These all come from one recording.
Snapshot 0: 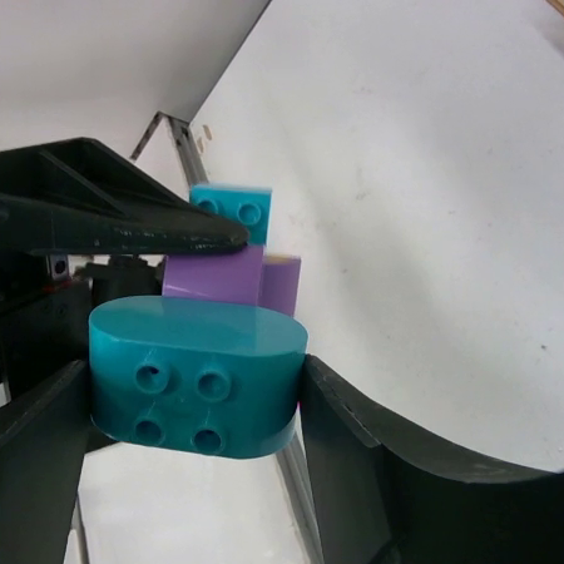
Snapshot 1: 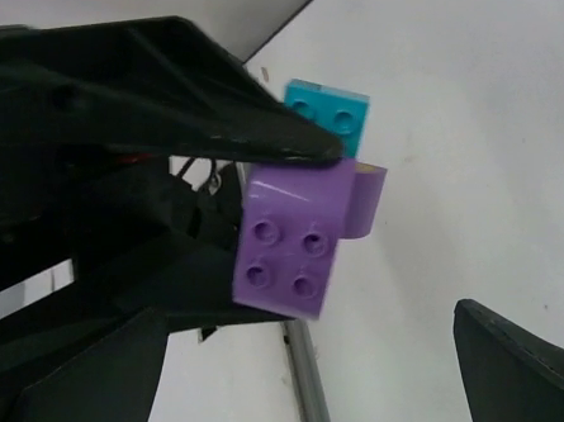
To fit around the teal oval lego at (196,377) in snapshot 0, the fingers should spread 5.7 cm.
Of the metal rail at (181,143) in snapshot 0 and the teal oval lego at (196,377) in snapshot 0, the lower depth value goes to the teal oval lego.
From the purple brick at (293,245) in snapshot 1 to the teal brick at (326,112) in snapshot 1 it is 4.9 cm.
